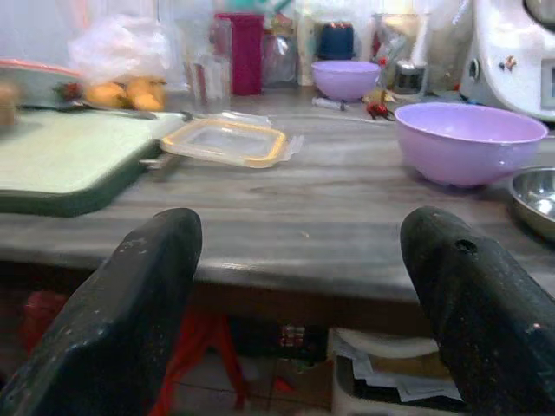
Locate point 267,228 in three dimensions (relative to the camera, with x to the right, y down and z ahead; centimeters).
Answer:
(-1.0, 1.7, 29.4)

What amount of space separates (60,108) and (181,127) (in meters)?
0.23

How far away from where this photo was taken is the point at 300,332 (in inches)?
36.07

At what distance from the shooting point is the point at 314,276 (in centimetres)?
24.6

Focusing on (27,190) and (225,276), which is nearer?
(225,276)

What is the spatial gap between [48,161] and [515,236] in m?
0.44

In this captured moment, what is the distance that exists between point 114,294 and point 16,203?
32.2 cm

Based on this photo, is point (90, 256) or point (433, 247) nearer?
point (433, 247)

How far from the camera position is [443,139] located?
0.32 m

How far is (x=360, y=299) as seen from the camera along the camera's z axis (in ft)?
0.80

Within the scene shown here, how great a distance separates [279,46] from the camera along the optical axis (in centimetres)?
76.5

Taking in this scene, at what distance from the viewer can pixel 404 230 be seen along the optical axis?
0.10m

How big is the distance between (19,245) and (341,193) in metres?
0.28

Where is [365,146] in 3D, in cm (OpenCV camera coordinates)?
(11.4, -8.1, 46.8)

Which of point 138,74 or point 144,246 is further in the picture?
point 138,74

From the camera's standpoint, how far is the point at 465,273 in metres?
0.07

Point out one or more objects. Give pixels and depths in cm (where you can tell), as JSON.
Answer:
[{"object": "green cutting board", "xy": [65, 159], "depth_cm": 37.0}, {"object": "clear lidded container", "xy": [227, 141]}]

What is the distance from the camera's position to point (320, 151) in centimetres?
44.8
